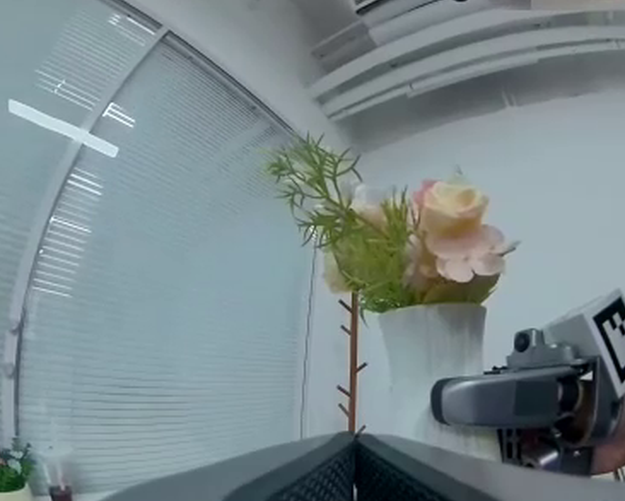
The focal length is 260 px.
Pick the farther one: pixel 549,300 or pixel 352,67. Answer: pixel 352,67
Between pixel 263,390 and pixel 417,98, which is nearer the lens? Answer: pixel 263,390
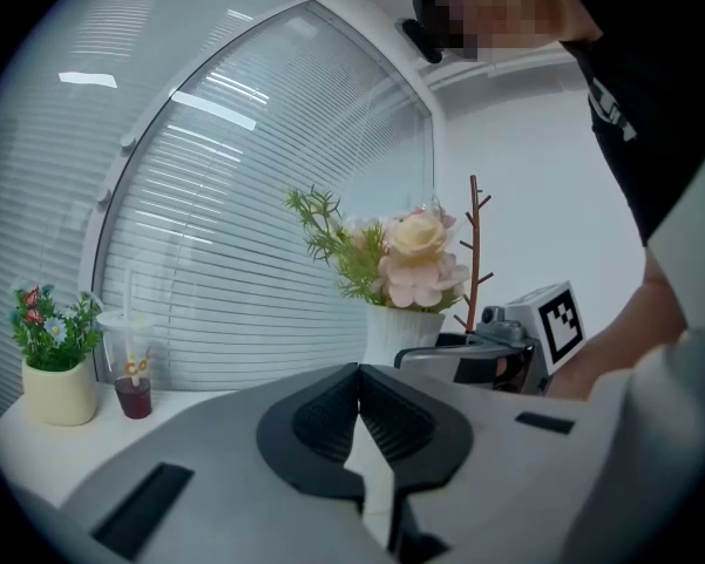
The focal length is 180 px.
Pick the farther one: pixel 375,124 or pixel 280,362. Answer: pixel 375,124
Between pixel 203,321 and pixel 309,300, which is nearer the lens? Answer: pixel 203,321
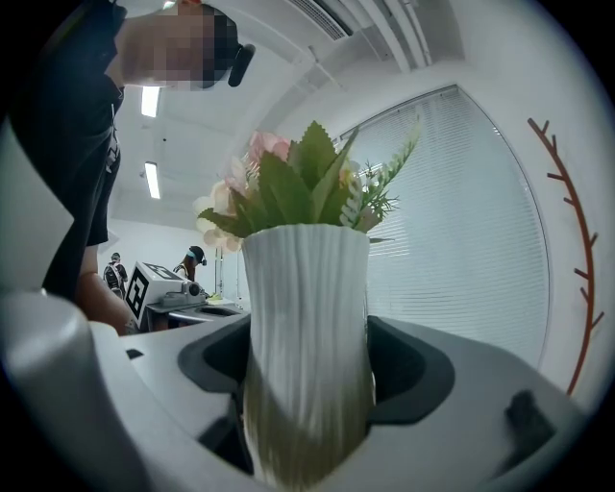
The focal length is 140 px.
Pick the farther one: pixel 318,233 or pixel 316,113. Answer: pixel 316,113
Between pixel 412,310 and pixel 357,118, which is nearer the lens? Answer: pixel 412,310
